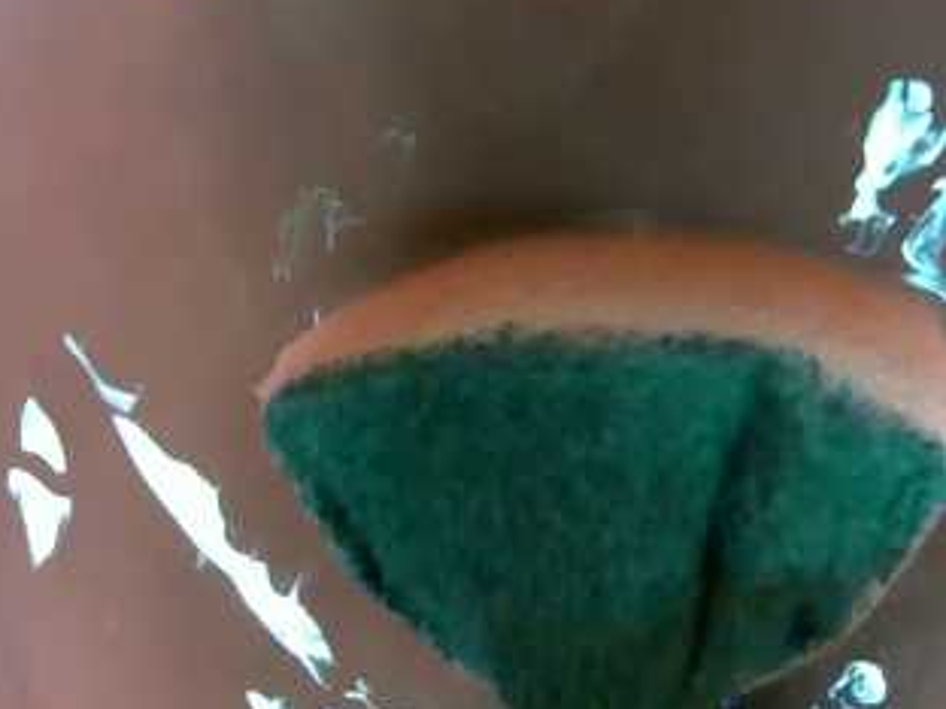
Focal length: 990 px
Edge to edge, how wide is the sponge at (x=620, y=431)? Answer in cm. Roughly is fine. 5 cm.
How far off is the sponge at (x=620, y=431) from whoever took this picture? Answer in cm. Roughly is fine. 7 cm.
